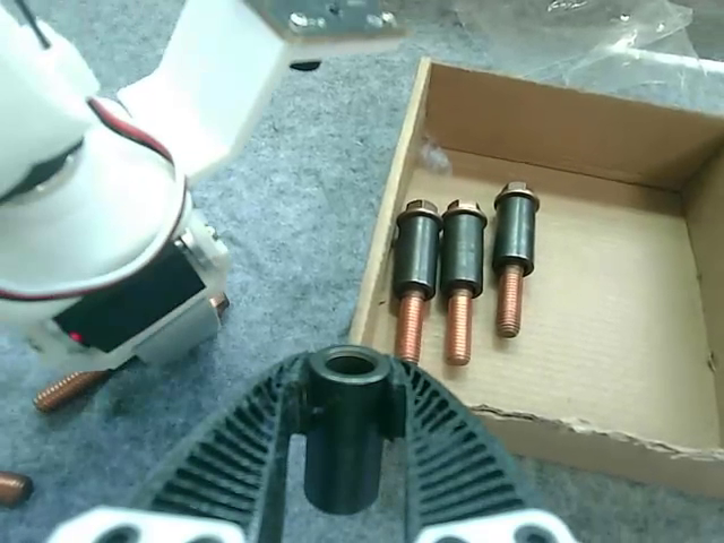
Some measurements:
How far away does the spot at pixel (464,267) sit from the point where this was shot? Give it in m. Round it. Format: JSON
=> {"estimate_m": 0.21}
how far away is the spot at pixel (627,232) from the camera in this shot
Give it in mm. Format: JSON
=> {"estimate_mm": 244}
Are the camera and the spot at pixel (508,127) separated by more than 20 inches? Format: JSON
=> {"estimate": false}
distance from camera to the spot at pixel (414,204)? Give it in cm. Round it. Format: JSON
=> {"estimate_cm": 22}
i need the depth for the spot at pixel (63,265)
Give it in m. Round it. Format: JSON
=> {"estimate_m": 0.11}
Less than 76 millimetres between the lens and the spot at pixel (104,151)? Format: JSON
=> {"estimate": false}
